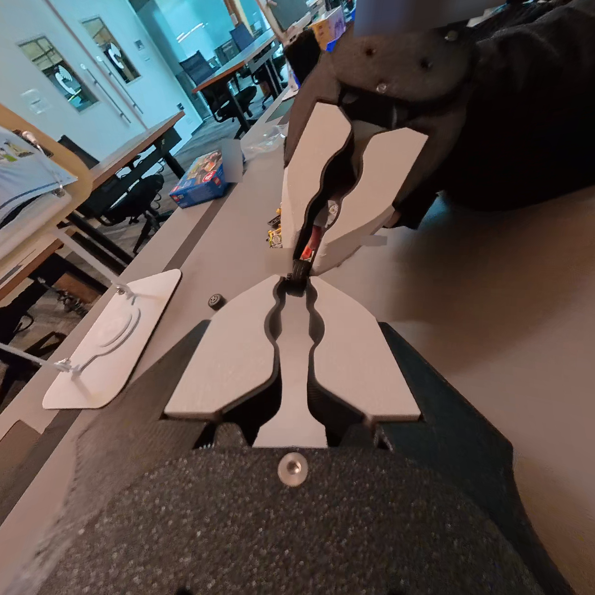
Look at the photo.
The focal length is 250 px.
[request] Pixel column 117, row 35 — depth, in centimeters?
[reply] 421.2
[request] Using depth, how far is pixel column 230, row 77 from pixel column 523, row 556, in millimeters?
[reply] 3683
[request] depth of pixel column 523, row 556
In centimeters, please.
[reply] 4.2
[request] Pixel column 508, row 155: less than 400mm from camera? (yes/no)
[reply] Yes
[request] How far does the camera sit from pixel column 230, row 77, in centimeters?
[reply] 270.4
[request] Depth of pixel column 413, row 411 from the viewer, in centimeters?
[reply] 6.4
